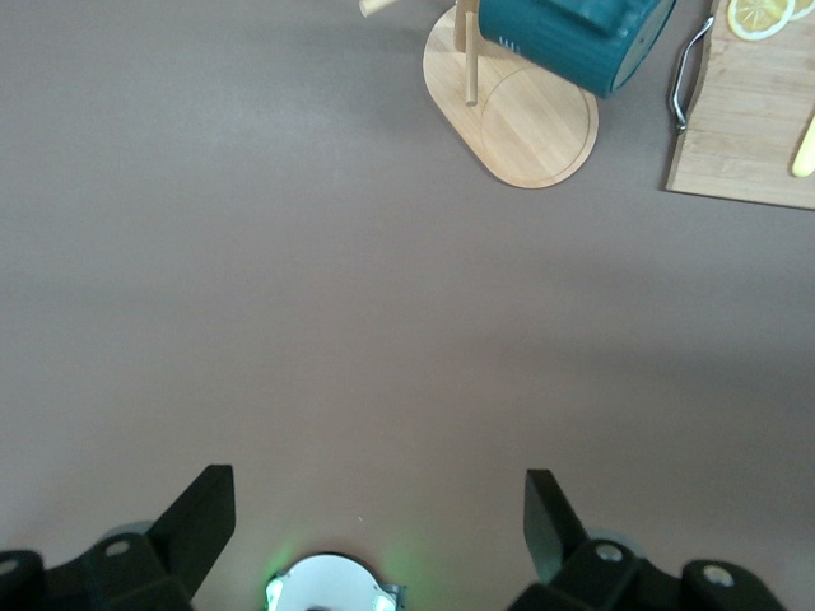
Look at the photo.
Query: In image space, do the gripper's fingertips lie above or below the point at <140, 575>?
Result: In the picture, the gripper's fingertips are above the point at <140, 575>.
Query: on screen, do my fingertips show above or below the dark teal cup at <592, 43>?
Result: The fingertips appear below the dark teal cup at <592, 43> in the image.
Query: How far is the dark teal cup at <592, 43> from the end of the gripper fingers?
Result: I'd put it at 28.0 centimetres.
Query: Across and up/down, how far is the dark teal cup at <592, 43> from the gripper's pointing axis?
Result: The gripper should go 11.8 centimetres right and 20.9 centimetres up.
